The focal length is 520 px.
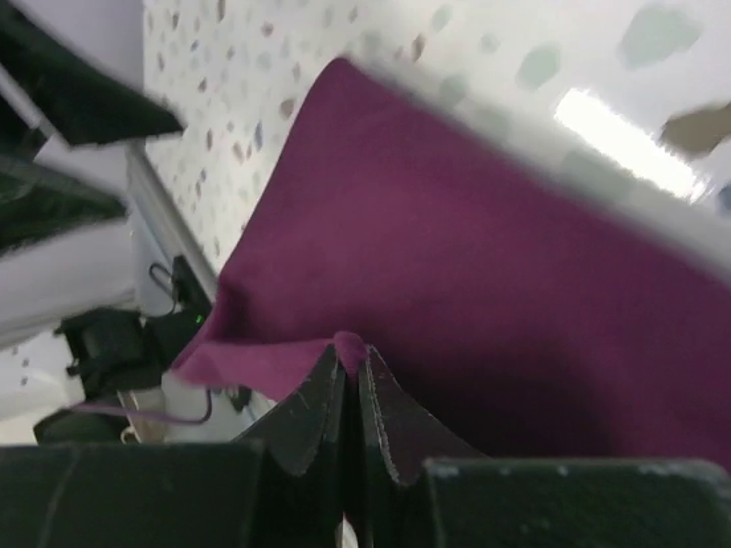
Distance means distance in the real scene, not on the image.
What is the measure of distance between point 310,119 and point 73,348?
375 mm

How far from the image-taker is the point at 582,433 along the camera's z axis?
169mm

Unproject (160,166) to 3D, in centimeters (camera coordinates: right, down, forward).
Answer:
(-24.5, -12.9, 62.1)

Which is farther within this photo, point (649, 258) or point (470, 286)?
point (470, 286)

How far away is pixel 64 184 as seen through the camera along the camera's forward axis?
200mm

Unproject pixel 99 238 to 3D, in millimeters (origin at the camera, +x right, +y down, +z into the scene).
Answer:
(-406, -54, 787)

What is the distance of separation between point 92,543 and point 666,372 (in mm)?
170

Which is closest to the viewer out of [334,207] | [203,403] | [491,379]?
[491,379]

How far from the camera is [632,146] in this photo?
182 mm

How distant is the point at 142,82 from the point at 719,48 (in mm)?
642

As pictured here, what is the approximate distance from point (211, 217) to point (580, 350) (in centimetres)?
43.1

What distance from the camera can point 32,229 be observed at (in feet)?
0.719

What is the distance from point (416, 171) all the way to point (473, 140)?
0.092 feet

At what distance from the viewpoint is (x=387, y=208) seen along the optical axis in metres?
0.220

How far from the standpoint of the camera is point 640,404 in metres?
0.162

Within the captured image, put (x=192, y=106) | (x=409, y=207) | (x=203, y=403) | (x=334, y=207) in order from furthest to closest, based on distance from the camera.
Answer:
(x=203, y=403) → (x=192, y=106) → (x=334, y=207) → (x=409, y=207)

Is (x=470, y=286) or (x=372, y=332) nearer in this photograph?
(x=470, y=286)

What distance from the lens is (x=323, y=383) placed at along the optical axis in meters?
0.107

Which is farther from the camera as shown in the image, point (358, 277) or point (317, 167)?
point (317, 167)

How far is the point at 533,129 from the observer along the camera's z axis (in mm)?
211

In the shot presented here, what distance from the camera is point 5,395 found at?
0.451 m

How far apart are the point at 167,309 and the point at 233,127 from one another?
383mm

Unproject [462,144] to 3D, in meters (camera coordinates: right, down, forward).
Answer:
(0.040, -0.053, 0.215)
